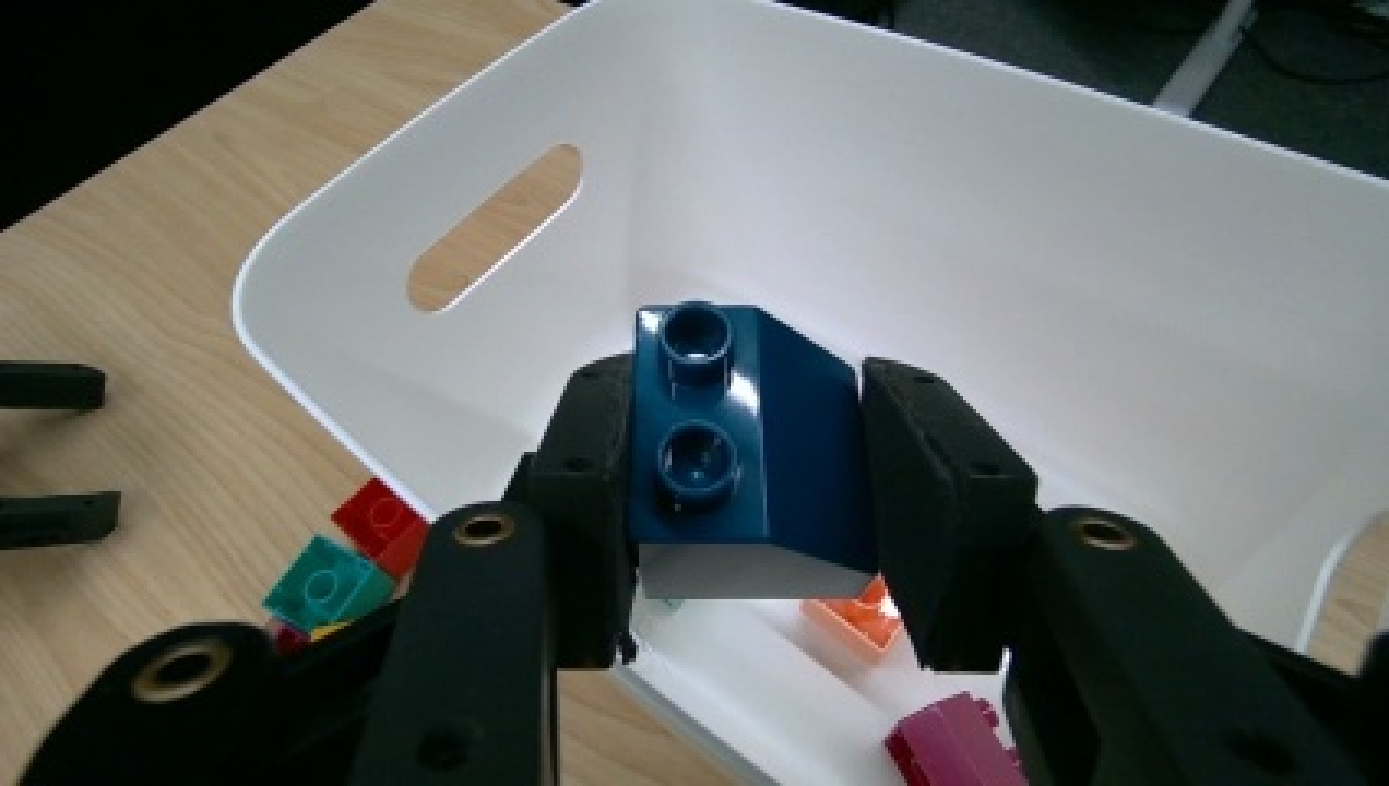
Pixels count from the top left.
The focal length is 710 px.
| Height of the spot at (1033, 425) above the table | 3cm |
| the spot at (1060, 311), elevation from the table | 8cm |
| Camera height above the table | 27cm |
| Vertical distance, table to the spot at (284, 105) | 0cm |
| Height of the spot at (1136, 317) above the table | 9cm |
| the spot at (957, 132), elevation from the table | 13cm |
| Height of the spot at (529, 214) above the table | 0cm |
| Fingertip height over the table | 17cm |
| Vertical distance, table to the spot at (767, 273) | 4cm |
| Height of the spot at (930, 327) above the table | 5cm |
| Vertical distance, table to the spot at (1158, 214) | 13cm |
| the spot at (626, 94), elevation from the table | 12cm |
